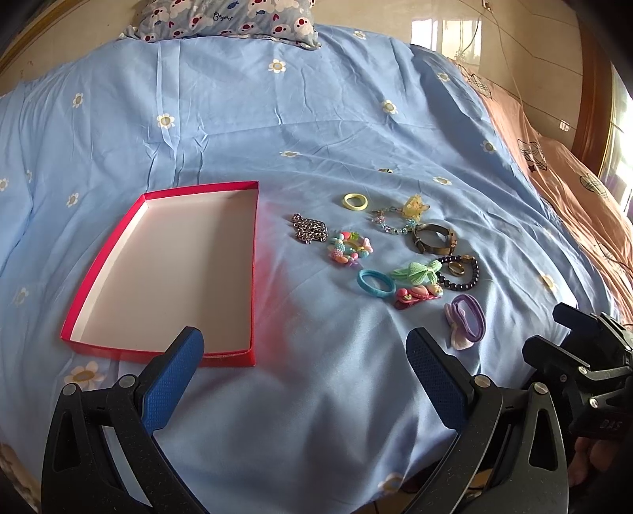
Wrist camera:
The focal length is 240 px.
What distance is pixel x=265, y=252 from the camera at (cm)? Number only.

28.2

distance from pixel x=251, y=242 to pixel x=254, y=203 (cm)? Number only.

9.4

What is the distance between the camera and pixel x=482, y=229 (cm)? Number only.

31.0

